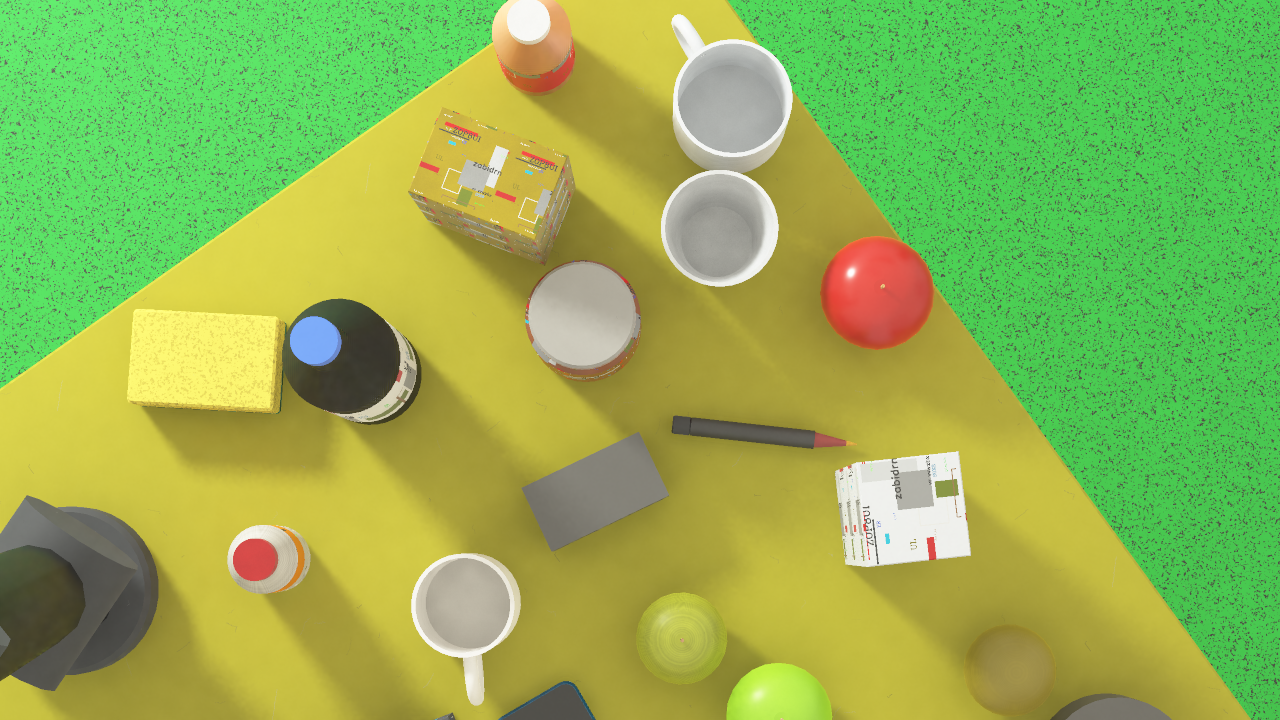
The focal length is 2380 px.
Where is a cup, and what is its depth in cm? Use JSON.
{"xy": [719, 228], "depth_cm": 179.2}
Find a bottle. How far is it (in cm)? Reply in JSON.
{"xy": [534, 45], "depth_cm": 168.8}
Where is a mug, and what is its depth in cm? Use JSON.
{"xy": [466, 611], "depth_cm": 177.1}
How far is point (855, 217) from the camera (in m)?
1.80
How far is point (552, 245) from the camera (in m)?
1.79
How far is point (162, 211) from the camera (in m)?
2.59
